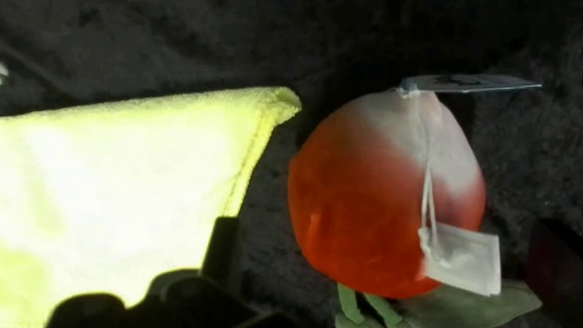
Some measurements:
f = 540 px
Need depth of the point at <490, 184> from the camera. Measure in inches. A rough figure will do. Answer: The point at <490, 184> sits about 10 in away.
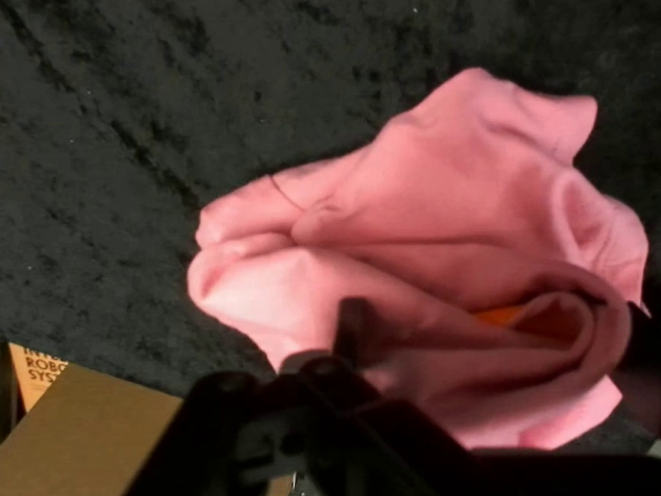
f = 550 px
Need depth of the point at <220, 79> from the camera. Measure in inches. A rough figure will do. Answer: The point at <220, 79> sits about 8 in away.
